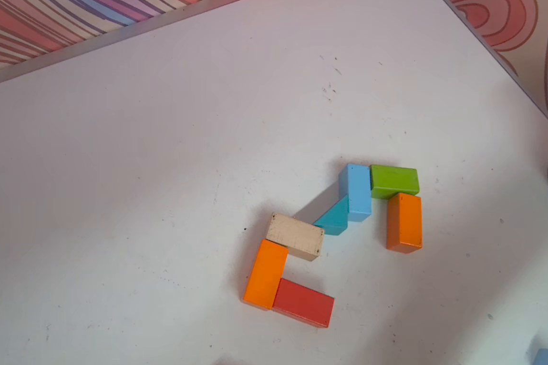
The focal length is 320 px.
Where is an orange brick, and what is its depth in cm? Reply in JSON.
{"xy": [405, 210], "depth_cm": 36.9}
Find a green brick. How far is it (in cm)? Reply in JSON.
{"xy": [392, 180], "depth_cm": 37.9}
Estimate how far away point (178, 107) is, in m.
0.386
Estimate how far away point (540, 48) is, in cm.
54.7
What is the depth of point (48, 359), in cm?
27.8
